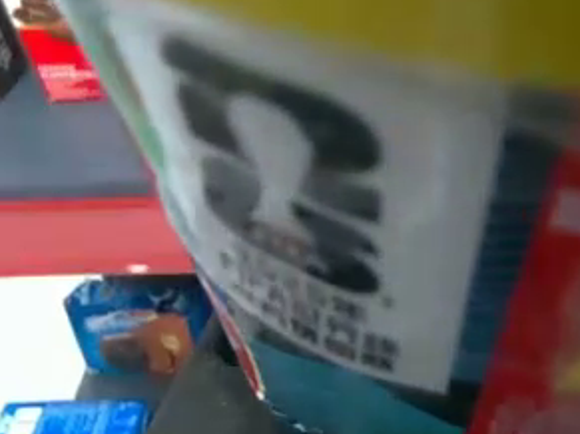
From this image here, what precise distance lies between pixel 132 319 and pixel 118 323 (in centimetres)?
1.7

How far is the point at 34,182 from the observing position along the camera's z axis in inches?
13.67

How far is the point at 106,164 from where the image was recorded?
35.6cm

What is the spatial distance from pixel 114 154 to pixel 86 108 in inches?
1.92

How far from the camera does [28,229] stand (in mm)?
338

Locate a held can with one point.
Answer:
(563, 138)

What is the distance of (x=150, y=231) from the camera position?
0.333 metres

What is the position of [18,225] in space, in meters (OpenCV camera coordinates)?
(-0.126, 0.004, 0.338)

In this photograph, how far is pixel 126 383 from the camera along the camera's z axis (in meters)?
0.715

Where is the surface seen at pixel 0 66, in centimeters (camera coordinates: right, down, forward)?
(-16.3, -8.7, 40.8)

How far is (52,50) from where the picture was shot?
38.1 centimetres

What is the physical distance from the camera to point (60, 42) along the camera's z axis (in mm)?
378

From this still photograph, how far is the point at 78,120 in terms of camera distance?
0.387 metres
